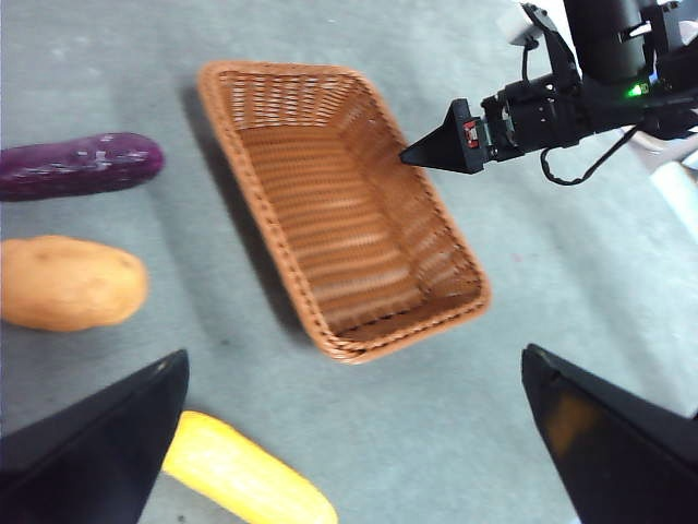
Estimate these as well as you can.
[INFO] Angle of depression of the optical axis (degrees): 49°
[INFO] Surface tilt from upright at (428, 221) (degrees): 22°
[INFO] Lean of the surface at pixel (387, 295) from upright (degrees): 90°
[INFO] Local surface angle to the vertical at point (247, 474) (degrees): 83°
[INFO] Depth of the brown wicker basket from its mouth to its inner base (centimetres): 6 centimeters
